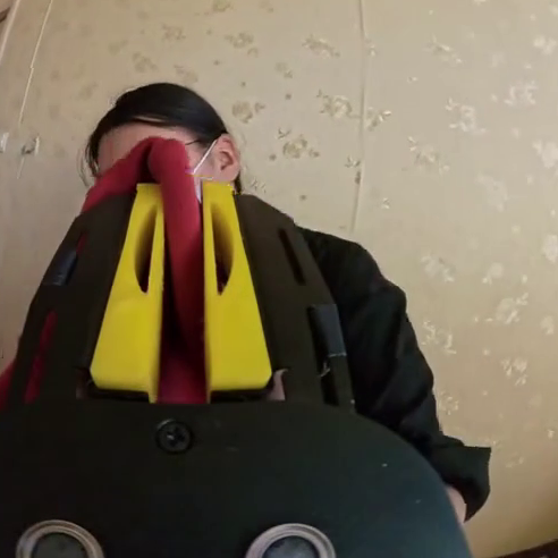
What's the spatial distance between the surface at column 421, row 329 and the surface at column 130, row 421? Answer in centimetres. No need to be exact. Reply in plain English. Between the surface at column 421, row 329 and the surface at column 130, row 421, the distance is 114 cm.
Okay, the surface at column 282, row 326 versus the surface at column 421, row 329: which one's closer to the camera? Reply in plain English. Between the surface at column 282, row 326 and the surface at column 421, row 329, the one more in the foreground is the surface at column 282, row 326.
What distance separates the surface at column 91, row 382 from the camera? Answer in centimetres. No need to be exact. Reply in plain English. The z-distance from the camera to the surface at column 91, row 382 is 6 cm.
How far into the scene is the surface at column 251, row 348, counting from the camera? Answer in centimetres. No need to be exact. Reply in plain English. The camera sees the surface at column 251, row 348 at a depth of 8 cm.
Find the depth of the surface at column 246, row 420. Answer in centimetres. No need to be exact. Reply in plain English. From where the picture was taken, the surface at column 246, row 420 is about 6 cm away.
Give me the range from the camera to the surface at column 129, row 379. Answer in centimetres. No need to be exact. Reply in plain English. The depth of the surface at column 129, row 379 is 6 cm.
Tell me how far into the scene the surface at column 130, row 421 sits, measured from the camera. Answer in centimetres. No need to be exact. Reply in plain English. Seen from the camera, the surface at column 130, row 421 lies at a depth of 5 cm.
